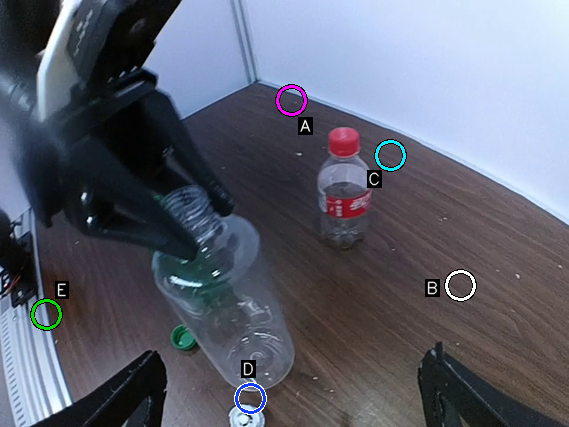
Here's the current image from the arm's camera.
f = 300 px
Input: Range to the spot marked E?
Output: 36.5 centimeters.
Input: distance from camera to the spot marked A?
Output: 70.3 centimeters.
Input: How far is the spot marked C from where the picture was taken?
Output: 51.1 centimeters.
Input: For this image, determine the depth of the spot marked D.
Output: 27.4 centimeters.
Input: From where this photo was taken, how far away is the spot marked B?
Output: 32.5 centimeters.
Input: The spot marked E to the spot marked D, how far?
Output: 37.0 centimeters.
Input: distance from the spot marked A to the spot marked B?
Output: 56.2 centimeters.
